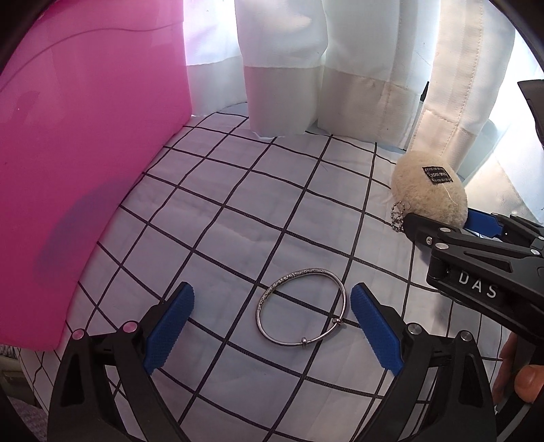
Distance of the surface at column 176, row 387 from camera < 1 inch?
no
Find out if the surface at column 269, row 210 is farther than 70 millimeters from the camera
yes
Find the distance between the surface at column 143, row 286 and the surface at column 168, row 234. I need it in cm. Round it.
4 centimeters
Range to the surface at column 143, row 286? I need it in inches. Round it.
5 inches
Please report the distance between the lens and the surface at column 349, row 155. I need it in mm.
177 millimeters
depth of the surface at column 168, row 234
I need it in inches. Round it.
5 inches
